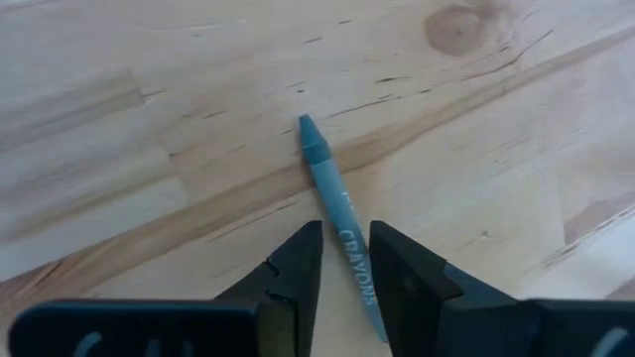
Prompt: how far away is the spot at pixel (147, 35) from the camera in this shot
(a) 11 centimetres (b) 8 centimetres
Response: b

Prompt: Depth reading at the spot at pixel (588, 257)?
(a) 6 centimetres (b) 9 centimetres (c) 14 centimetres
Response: c

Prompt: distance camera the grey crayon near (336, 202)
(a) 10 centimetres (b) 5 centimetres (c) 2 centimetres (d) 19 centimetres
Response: a

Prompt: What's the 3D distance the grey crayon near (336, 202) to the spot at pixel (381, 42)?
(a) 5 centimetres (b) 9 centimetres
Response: a

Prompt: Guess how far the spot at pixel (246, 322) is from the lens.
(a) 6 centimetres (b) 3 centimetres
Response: b

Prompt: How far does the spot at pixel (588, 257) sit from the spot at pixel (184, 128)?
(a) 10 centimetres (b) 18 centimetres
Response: b

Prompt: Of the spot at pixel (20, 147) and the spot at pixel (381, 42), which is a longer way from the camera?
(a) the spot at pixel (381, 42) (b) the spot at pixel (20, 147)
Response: a

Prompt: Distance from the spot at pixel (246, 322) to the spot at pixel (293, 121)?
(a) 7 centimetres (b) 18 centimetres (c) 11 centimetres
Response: a

